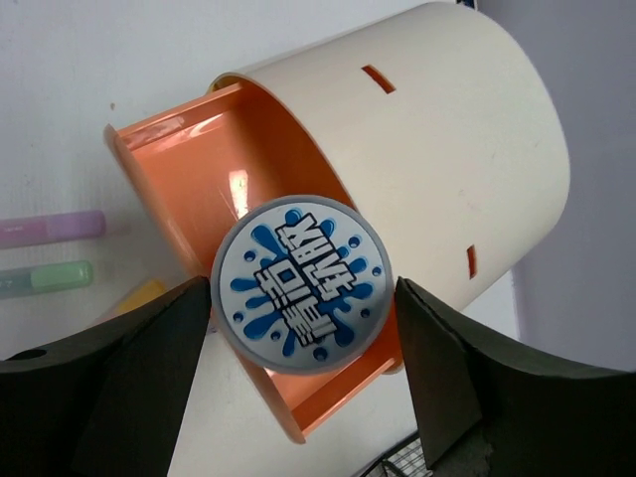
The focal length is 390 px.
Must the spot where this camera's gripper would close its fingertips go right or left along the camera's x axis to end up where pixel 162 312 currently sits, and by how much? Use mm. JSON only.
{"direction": "left", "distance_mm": 36}

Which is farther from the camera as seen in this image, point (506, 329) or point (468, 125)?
point (506, 329)

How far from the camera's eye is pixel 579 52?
455mm

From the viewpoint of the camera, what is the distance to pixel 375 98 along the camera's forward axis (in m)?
0.196

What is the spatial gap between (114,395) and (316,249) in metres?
0.079

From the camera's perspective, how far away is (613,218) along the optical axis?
0.437 m

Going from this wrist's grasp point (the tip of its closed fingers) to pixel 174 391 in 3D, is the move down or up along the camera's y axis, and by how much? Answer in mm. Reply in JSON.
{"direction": "down", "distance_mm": 27}

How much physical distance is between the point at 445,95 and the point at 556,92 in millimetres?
376

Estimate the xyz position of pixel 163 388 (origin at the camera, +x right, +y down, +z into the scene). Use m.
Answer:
(-0.043, 0.040, 0.107)

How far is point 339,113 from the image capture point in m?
0.189

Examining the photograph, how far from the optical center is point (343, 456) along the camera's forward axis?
0.437m

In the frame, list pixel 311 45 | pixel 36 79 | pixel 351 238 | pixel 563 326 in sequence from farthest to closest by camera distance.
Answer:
1. pixel 563 326
2. pixel 311 45
3. pixel 36 79
4. pixel 351 238

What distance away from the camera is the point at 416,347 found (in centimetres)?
12.2

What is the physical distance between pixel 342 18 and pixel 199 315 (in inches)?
18.32

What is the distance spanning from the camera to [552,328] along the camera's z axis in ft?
1.696

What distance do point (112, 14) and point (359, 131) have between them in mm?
347

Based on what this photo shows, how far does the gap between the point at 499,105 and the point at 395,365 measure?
0.164m

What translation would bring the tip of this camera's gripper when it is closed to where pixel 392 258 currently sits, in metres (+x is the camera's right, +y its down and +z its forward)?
(0.042, -0.010, 0.039)

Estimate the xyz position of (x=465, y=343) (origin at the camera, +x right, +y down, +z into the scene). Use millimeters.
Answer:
(33, 22, 87)

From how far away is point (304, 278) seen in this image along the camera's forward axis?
140 millimetres

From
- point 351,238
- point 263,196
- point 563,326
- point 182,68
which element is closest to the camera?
point 351,238

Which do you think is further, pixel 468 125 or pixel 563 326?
pixel 563 326

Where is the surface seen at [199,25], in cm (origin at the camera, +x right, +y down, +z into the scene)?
(-12.8, -23.6, 41.5)

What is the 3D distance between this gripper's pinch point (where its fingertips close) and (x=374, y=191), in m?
0.064

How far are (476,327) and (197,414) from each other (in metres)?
0.360

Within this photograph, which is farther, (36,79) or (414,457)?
(414,457)

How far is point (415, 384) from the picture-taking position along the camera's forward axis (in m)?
0.122
